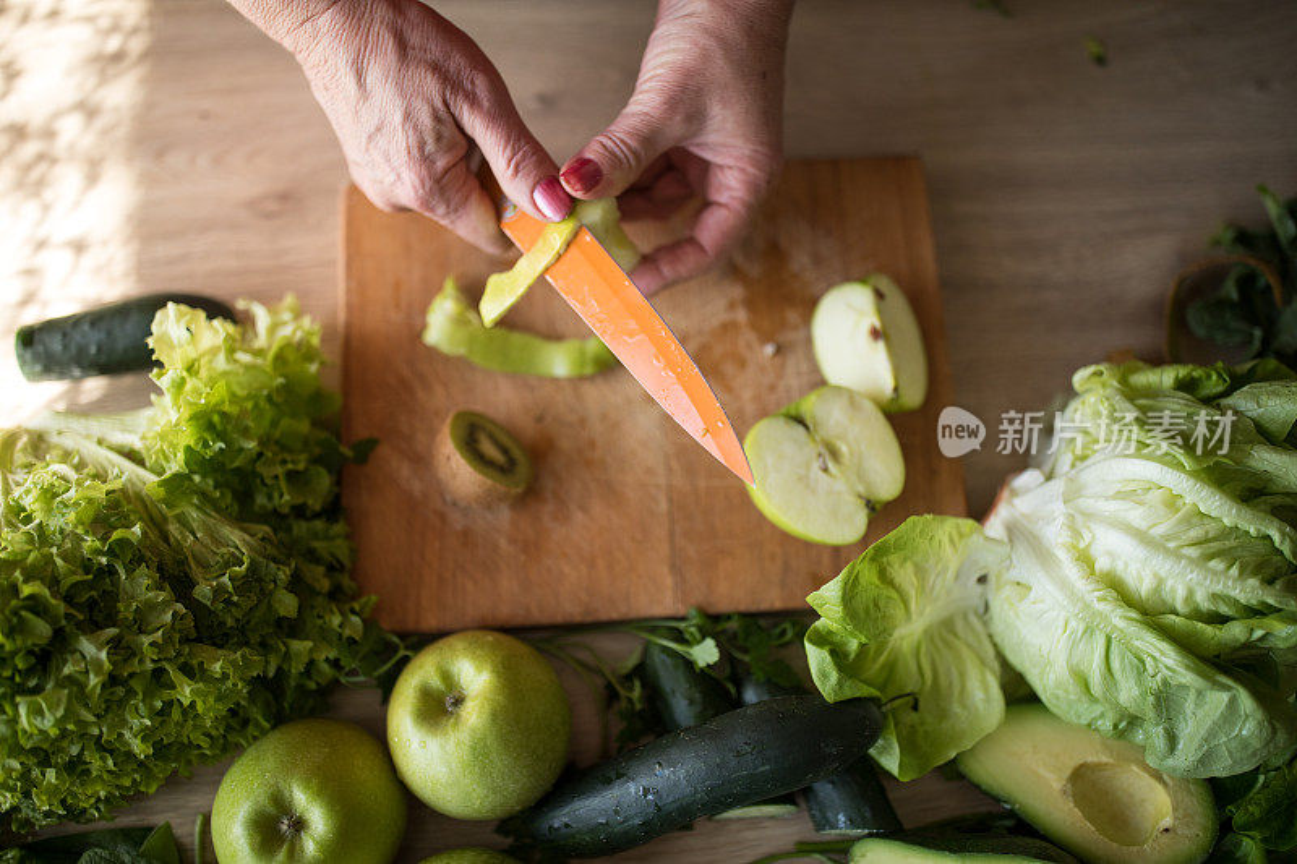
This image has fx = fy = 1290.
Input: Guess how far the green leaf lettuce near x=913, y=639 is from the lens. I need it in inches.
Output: 22.6
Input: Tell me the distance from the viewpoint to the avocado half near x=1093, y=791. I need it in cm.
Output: 55.7
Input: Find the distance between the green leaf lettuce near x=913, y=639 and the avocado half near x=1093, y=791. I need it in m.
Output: 0.099
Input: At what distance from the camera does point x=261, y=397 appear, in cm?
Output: 55.4
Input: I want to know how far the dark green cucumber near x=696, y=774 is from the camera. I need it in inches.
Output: 21.0
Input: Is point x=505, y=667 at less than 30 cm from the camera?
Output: no
